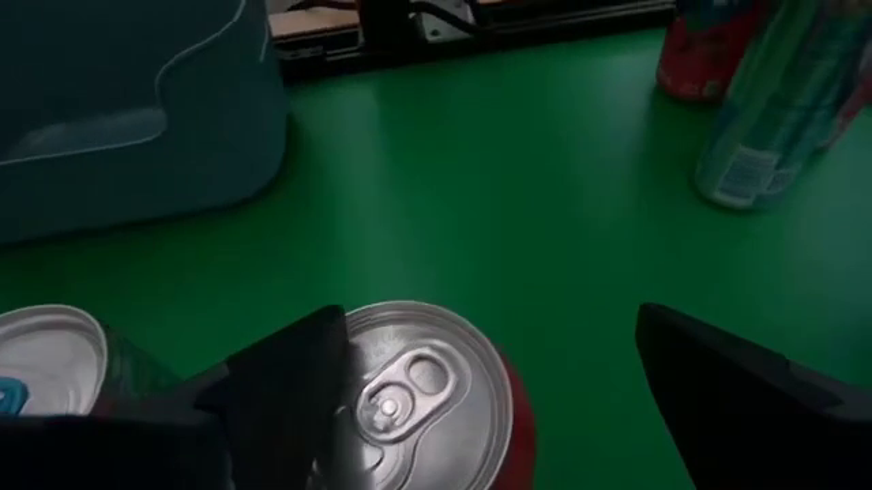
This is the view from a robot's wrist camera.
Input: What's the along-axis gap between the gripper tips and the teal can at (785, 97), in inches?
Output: 5.6 in
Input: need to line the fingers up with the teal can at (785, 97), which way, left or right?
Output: right
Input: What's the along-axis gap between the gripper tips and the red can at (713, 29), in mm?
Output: 245 mm
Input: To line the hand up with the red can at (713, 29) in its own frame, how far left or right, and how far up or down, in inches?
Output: 7.0 in to the right; 3.6 in up
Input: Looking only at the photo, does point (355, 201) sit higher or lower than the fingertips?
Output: higher
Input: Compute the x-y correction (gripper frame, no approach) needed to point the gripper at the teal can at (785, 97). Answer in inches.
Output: 6.5 in to the right; 1.9 in up
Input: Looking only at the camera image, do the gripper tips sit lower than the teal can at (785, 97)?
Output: yes
